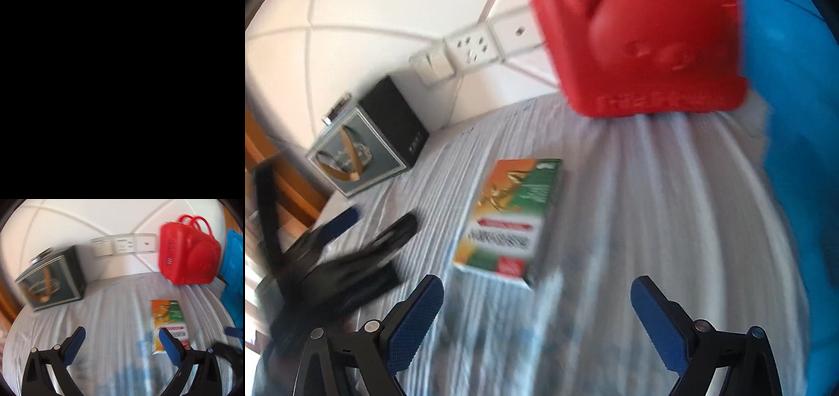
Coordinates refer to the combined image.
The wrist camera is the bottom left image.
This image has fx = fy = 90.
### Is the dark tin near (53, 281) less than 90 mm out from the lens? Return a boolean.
False

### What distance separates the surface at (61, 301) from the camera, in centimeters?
28.8 cm

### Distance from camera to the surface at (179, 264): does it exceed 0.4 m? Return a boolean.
False

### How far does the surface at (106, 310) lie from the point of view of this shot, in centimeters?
26.3 cm

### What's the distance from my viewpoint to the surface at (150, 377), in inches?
5.0 in

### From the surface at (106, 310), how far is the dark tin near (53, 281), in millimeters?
193 mm

